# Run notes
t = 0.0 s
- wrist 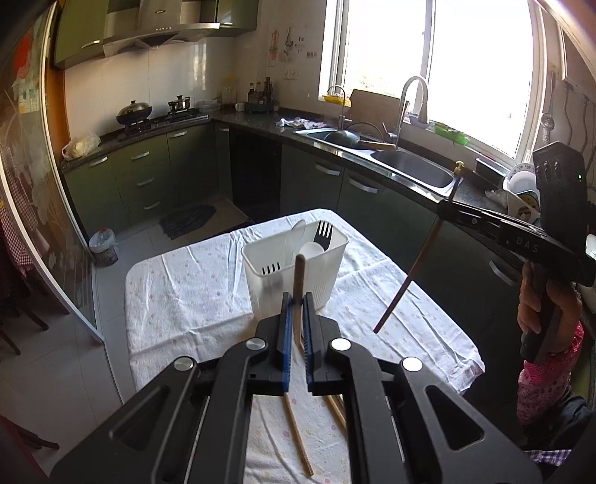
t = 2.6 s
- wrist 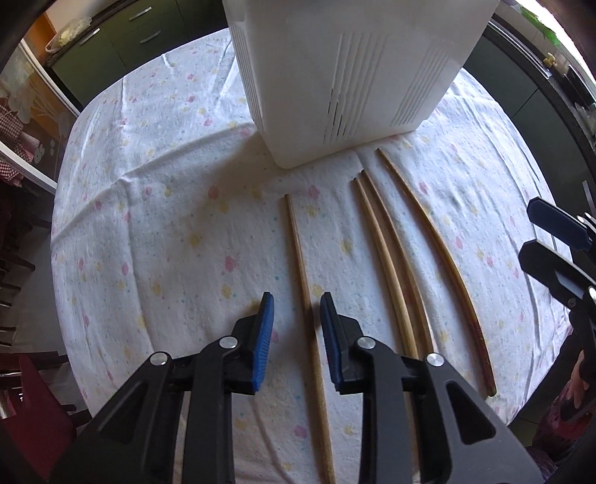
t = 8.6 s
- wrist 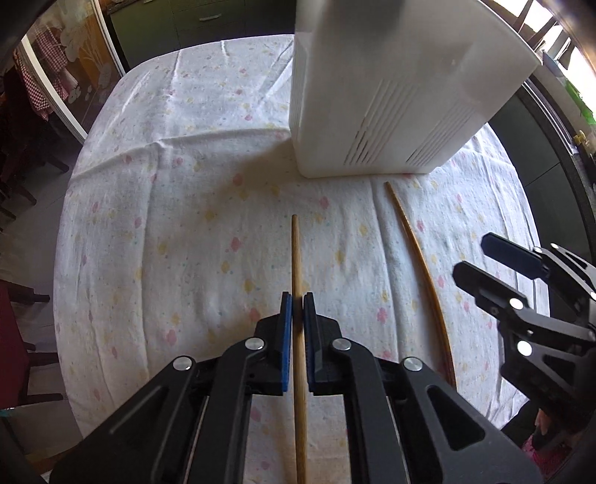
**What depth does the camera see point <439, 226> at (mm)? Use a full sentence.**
In this image, the depth of point <439, 226> is roughly 169 millimetres.

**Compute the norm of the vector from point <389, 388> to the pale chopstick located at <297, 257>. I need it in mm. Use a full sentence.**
As the crow flies, point <389, 388> to the pale chopstick located at <297, 257> is 90 millimetres.

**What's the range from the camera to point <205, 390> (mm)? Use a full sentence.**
The camera is separated from point <205, 390> by 63 millimetres.

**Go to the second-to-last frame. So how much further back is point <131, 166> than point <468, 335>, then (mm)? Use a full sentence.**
Measured from the camera, point <131, 166> sits behind point <468, 335> by 31 millimetres.

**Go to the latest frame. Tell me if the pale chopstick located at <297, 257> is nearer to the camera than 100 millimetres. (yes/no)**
no

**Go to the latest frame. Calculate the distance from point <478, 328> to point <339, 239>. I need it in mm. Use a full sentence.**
Point <478, 328> and point <339, 239> sit about 155 millimetres from each other.

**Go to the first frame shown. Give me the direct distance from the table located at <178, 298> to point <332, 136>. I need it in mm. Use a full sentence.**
The straight-line distance between the table located at <178, 298> and point <332, 136> is 1026 millimetres.

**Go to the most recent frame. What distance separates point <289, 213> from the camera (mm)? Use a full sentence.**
The camera's distance to point <289, 213> comes out to 160 millimetres.

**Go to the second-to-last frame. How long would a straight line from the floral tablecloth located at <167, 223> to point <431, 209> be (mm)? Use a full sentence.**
The floral tablecloth located at <167, 223> and point <431, 209> sit about 185 millimetres from each other.

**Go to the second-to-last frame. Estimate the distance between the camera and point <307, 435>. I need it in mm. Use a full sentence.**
The camera depth at point <307, 435> is 108 millimetres.

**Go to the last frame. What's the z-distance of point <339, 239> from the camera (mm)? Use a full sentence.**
The camera's distance to point <339, 239> comes out to 158 millimetres.

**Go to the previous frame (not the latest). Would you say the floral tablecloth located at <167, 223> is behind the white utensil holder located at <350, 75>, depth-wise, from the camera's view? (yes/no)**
yes

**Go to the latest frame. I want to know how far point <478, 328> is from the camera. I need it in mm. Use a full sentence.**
Along the camera's viewing axis, point <478, 328> is 147 millimetres out.

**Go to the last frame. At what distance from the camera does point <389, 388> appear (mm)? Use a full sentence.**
Point <389, 388> sits 64 millimetres from the camera.

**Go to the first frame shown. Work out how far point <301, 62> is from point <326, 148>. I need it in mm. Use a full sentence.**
Point <301, 62> and point <326, 148> sit about 1068 millimetres from each other.

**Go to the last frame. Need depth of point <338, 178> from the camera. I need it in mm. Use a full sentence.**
Along the camera's viewing axis, point <338, 178> is 170 millimetres out.

